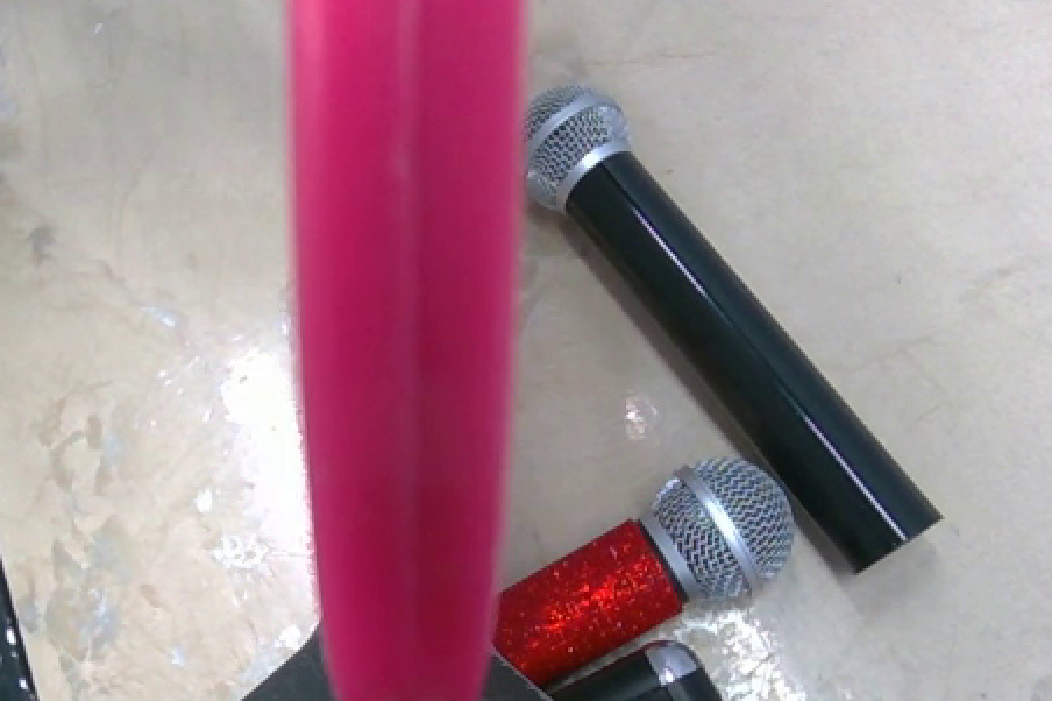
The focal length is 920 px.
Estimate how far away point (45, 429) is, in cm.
45.2
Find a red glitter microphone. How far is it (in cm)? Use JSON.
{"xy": [715, 534], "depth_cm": 30.7}
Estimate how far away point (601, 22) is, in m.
0.426
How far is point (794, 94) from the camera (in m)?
0.392
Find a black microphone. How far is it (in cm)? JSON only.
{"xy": [820, 448], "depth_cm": 32.2}
